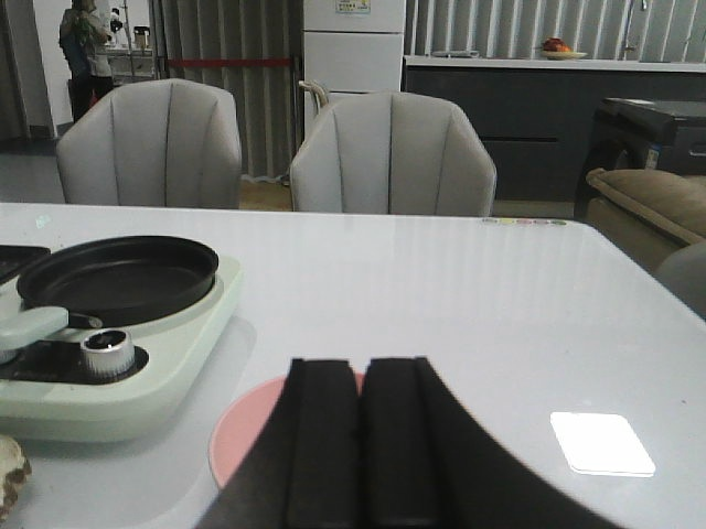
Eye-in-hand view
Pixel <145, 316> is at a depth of 17.2 inches.
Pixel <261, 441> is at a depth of 3.4 inches.
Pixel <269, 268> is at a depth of 27.5 inches.
